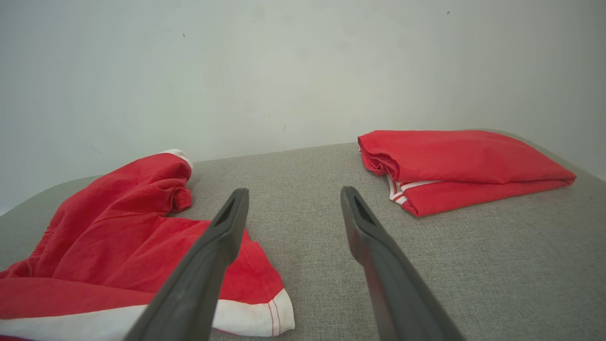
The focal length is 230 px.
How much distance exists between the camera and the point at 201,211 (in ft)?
0.966

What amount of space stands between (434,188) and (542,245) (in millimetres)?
98

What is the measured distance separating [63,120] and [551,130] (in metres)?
1.255

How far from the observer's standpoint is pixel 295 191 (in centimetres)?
30.3

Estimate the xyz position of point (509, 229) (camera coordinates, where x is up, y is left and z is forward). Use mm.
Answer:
(-56, -190, 208)

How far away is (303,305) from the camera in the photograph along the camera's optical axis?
18.0cm

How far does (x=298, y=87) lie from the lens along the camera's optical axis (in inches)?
20.82

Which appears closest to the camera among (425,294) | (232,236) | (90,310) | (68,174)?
(425,294)

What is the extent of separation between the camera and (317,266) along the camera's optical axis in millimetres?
205

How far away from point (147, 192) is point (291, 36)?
0.404 meters

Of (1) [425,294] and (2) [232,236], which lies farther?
(2) [232,236]

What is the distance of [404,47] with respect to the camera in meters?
0.476

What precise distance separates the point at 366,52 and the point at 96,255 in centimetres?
53.9

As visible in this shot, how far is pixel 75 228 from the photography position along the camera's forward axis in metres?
0.246

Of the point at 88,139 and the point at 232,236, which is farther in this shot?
the point at 88,139

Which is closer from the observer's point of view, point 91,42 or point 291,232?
point 291,232

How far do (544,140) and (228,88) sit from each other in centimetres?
77.7

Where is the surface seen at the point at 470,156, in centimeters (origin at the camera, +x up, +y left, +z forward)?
(1.5, -19.4, 26.6)

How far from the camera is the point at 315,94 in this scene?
21.06 inches

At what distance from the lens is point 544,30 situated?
43.2 cm

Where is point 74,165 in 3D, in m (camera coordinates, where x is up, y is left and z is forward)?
(0.011, 0.682, 0.668)

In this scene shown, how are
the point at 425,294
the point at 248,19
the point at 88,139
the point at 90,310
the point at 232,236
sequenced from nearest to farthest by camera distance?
1. the point at 425,294
2. the point at 232,236
3. the point at 90,310
4. the point at 248,19
5. the point at 88,139

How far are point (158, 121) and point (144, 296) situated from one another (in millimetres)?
525
